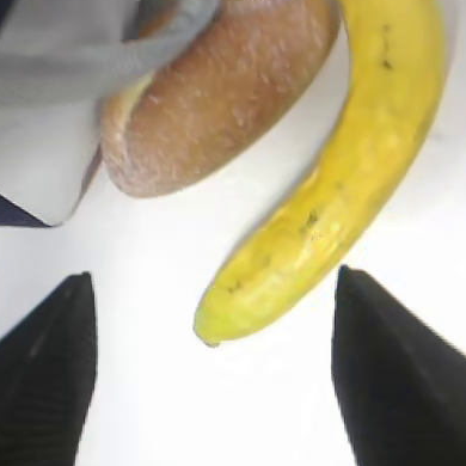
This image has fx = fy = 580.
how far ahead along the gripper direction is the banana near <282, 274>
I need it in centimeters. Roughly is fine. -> about 11 cm
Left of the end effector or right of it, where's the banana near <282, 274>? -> right
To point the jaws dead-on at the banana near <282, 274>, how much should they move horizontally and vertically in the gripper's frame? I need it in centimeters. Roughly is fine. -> 3 cm to the right, then 6 cm down
